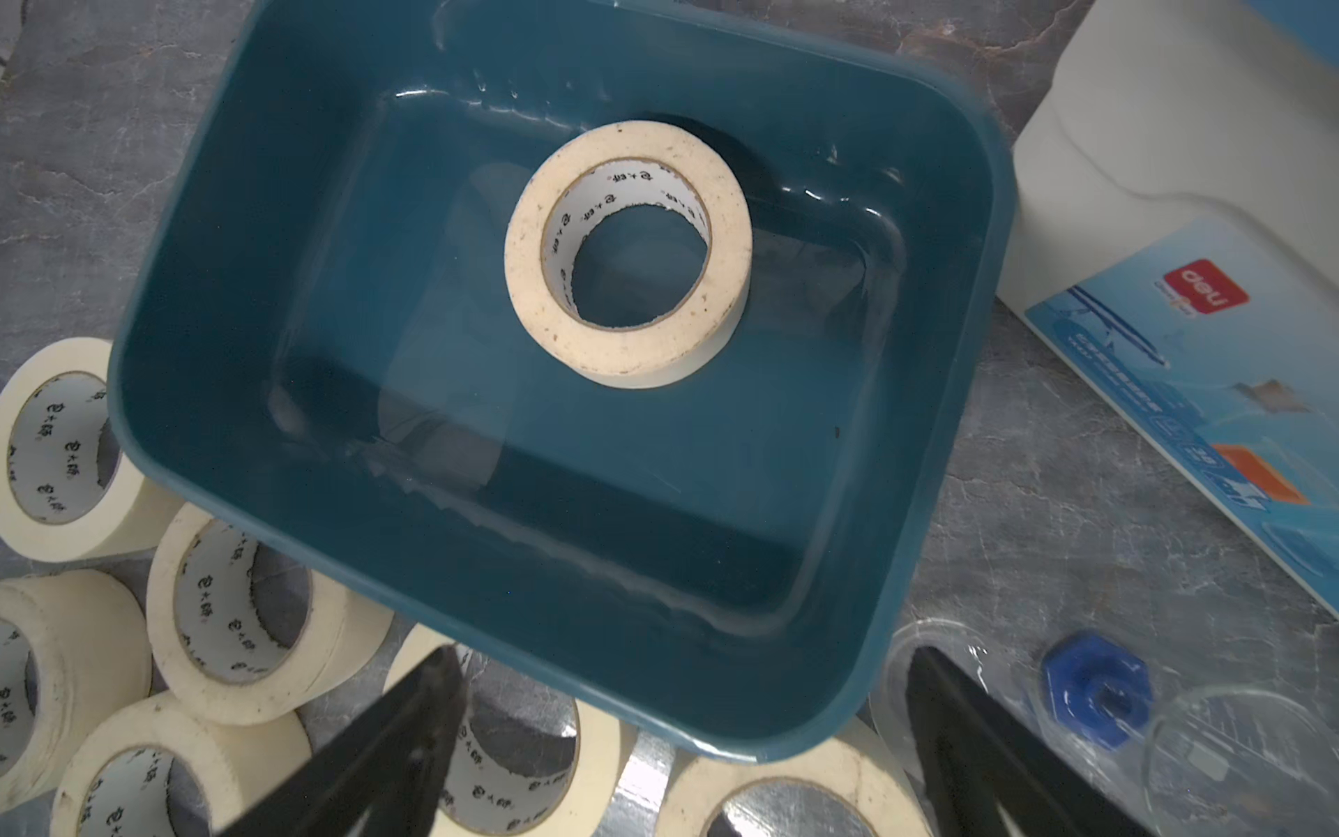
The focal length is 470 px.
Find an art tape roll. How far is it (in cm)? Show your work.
Position in the image: (630, 164)
Opposite edges: (612, 386), (643, 121)
Apparent size = sqrt((643 - 612)^2 + (386 - 121)^2) = 267 px
Real size: about 11.7 cm
Depth = focal length * real size / apparent size = 470 * 11.7 / 267 = 20.6 cm
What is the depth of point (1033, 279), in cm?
19.6
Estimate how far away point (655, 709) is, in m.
0.168
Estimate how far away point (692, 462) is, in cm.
24.2
